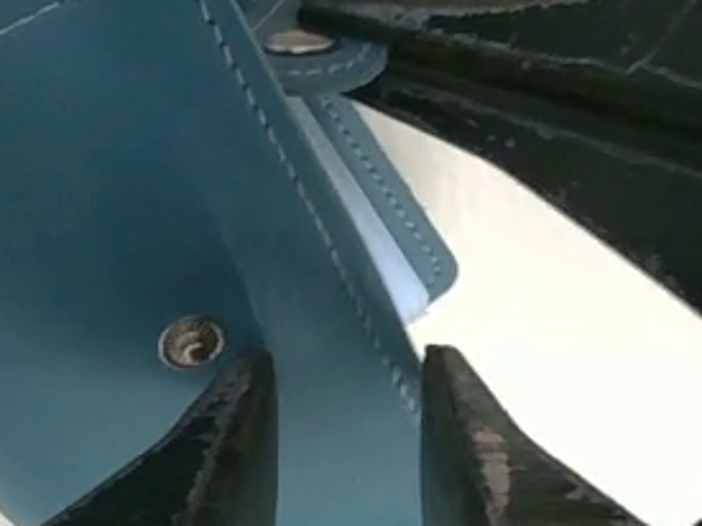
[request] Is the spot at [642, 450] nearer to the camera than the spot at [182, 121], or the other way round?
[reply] The spot at [182, 121] is closer to the camera.
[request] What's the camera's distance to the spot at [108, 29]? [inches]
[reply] That's 4.6 in.
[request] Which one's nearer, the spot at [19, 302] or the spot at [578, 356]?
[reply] Pretty sure it's the spot at [19, 302].
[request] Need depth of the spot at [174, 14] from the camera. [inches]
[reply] Roughly 4.6 in.
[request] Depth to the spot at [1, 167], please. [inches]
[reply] Estimated at 4.9 in.
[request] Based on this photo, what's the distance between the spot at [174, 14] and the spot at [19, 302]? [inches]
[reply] Around 1.6 in, point to point.
